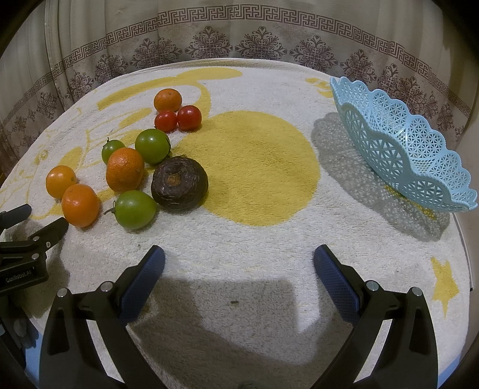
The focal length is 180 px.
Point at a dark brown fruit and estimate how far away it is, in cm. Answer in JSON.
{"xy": [180, 180], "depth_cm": 12.0}
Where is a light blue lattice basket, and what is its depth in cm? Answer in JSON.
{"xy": [378, 124], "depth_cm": 19.2}
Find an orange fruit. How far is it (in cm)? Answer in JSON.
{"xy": [80, 203], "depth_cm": 10.6}
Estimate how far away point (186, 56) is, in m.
0.421
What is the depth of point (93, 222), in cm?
12.3
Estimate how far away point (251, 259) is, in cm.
11.0
